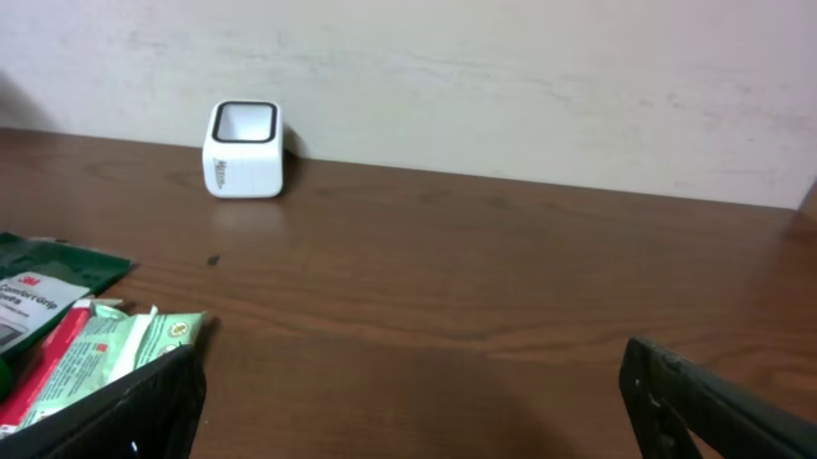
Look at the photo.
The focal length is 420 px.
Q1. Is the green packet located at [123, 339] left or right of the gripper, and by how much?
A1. left: 0.185 m

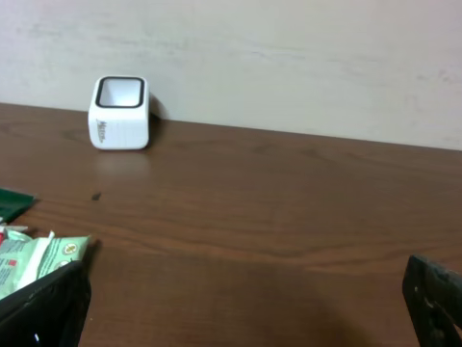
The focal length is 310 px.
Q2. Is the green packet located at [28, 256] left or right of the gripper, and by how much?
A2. left: 0.185 m

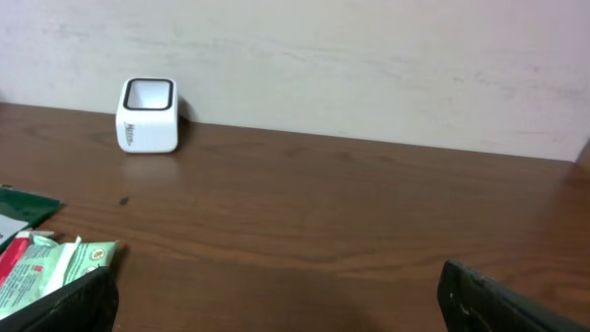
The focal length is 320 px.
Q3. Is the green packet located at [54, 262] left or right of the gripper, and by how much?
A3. left: 0.185 m

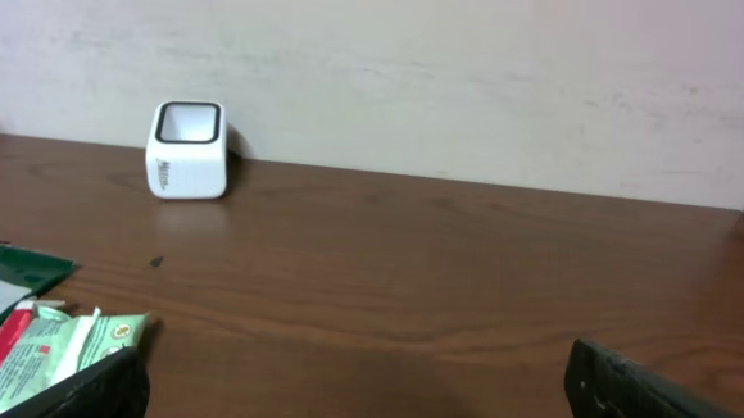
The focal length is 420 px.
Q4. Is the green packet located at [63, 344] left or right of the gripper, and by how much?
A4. left: 0.186 m

